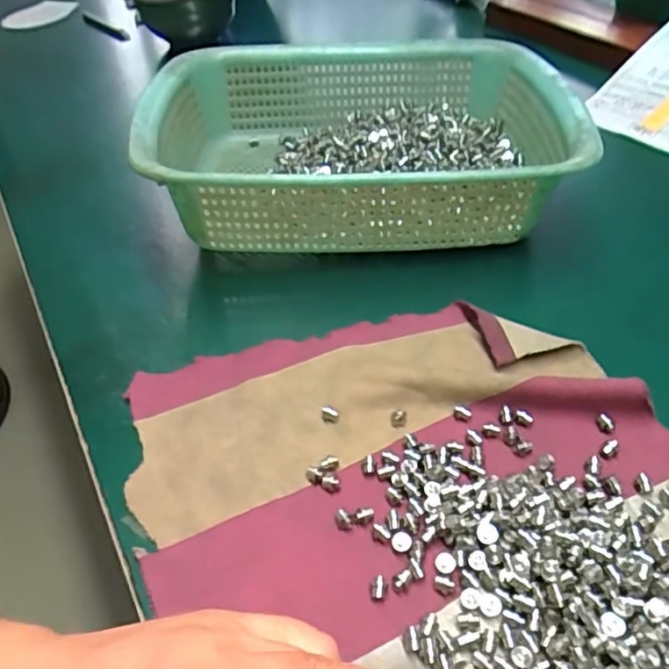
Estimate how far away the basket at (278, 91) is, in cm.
42.6
